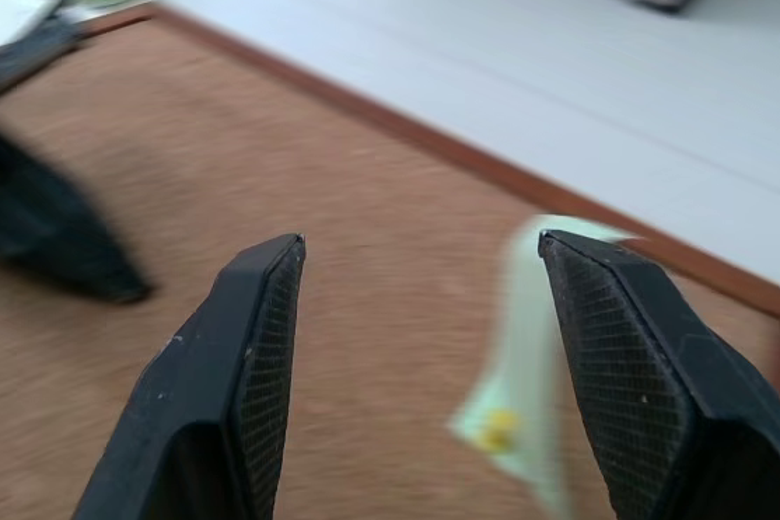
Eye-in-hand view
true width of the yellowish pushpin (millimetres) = 10
